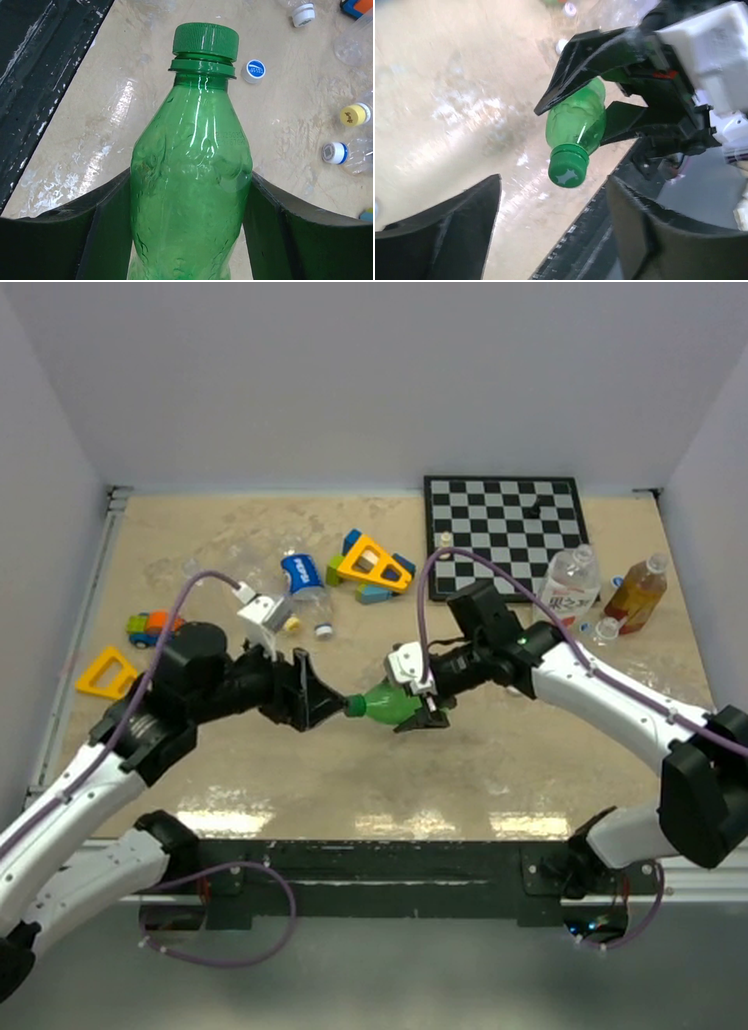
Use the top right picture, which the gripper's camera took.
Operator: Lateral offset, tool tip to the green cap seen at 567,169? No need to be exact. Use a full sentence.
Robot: Compared with the fingertips, the green cap seen at 567,169 sits off to the side by 1 centimetre to the right.
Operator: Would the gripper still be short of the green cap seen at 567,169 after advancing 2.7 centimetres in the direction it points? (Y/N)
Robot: N.
